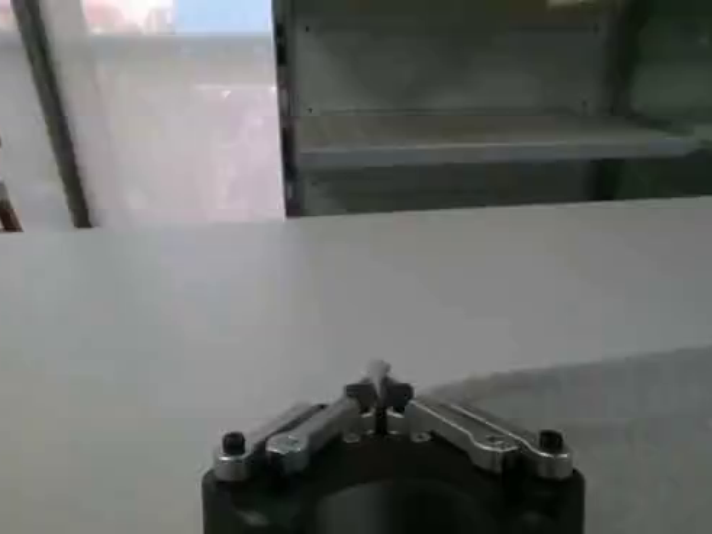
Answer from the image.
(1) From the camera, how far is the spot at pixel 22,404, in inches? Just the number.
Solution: 9.2
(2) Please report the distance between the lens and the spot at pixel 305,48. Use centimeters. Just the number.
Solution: 124.1
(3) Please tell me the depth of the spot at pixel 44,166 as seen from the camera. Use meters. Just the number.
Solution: 1.516
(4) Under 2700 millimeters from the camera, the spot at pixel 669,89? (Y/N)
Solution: Y
